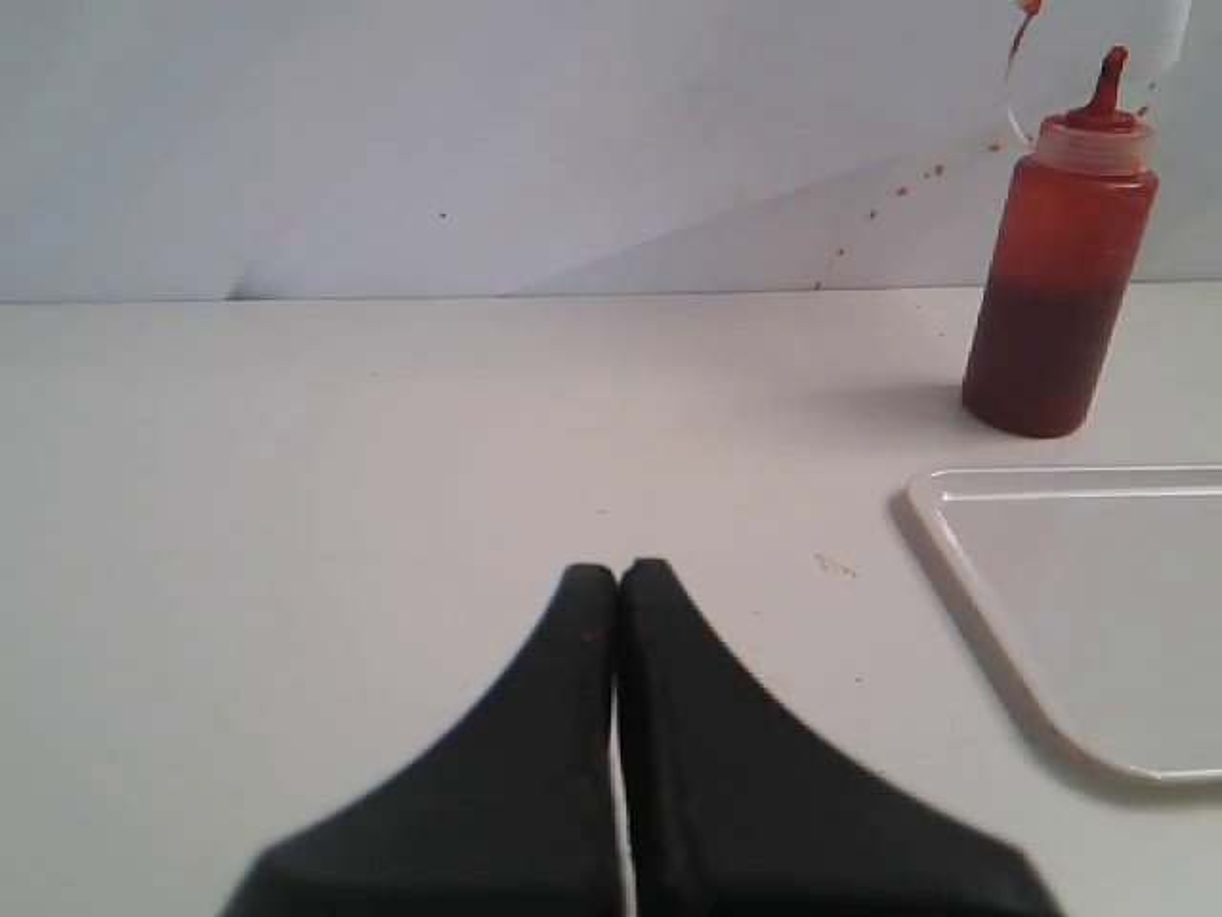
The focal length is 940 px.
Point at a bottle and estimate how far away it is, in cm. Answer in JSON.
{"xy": [1056, 304], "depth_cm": 50.0}
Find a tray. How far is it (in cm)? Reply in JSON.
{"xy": [1030, 572], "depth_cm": 42.7}
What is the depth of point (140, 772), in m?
0.323
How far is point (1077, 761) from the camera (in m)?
0.336
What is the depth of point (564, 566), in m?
0.420
